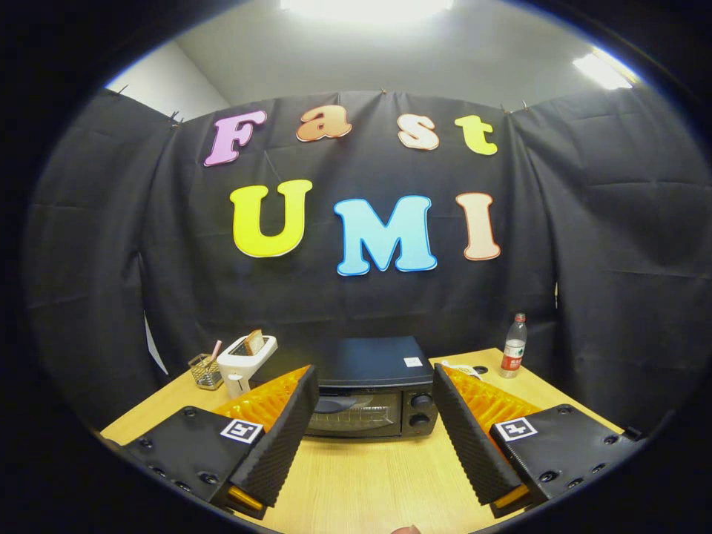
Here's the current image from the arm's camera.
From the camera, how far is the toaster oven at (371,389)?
It's about 32.5 centimeters away.
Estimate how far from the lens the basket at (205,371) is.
It's roughly 53.6 centimeters from the lens.
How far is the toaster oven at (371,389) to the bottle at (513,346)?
Looks like 45.5 centimeters.
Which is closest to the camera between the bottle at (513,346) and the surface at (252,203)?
The bottle at (513,346), by the look of it.
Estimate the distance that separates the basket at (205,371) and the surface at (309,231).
Straight line: 64.8 centimeters.
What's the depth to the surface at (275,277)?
Approximately 82.9 centimeters.
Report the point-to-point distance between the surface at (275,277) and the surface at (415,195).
Around 62.5 centimeters.
